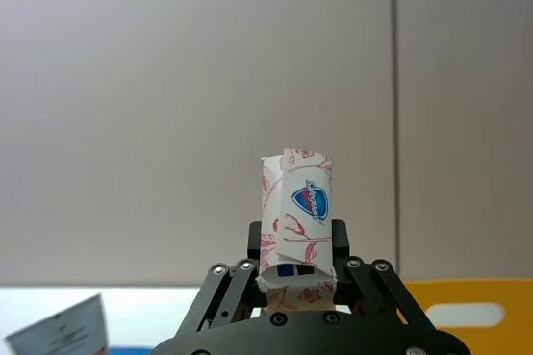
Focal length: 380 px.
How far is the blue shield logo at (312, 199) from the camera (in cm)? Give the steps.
Actual span ≈ 1.4 cm
Opposite edges: (299, 189), (327, 211)
Apparent span = √((327 − 299)² + (211 − 189)²) = 36 px
Depth = focal length × actual span ÷ apparent span = 380 × 1.4 ÷ 36 = 14.8 cm
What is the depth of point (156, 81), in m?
0.473
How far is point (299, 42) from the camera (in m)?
0.426
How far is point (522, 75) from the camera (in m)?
0.390
